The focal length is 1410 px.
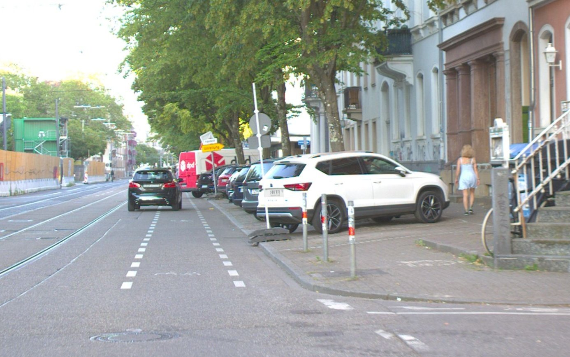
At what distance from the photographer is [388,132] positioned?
5828cm

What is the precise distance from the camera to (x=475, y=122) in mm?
40058

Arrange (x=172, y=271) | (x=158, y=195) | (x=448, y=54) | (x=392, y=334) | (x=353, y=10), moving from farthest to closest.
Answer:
(x=158, y=195), (x=448, y=54), (x=353, y=10), (x=172, y=271), (x=392, y=334)

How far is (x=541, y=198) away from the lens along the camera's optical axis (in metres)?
17.6

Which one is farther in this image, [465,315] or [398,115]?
[398,115]

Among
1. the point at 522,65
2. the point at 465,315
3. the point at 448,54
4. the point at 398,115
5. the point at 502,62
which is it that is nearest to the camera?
the point at 465,315

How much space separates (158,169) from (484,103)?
14.8 m

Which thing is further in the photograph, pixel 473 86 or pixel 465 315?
pixel 473 86

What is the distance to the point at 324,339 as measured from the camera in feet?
39.6

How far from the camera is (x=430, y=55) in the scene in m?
47.2

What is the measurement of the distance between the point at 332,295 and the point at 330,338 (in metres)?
3.89

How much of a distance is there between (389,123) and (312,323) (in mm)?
44303

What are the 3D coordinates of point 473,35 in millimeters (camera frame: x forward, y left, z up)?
(38912, -5216, 3912)

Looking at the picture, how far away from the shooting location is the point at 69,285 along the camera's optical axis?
58.5ft

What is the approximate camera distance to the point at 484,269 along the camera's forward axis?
58.7 feet

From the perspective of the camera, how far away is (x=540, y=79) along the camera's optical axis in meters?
34.2

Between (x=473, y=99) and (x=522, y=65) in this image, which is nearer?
(x=522, y=65)

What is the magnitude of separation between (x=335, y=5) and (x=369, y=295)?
17.0 meters

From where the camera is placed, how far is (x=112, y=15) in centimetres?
4795

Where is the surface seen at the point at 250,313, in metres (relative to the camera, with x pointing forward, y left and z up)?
(14.18, 0.35, -1.35)

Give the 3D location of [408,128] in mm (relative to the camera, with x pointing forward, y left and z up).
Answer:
(52805, -4614, 1848)

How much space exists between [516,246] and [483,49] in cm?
2181

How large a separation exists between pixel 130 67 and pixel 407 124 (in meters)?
20.8
